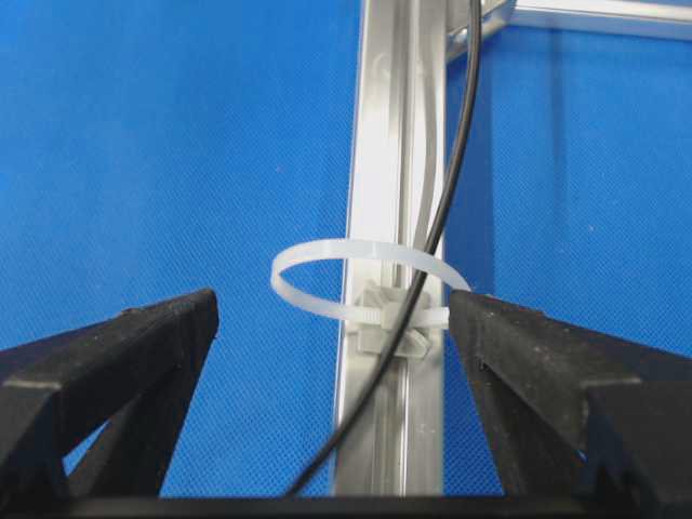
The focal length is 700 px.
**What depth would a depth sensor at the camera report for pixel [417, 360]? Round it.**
Close to 0.19 metres.

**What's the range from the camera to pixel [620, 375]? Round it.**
0.10 metres.

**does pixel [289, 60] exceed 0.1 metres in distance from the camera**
Yes

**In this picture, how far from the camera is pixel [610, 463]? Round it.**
I'd estimate 0.09 metres.

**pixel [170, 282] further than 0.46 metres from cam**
No

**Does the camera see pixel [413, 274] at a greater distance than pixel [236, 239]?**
No

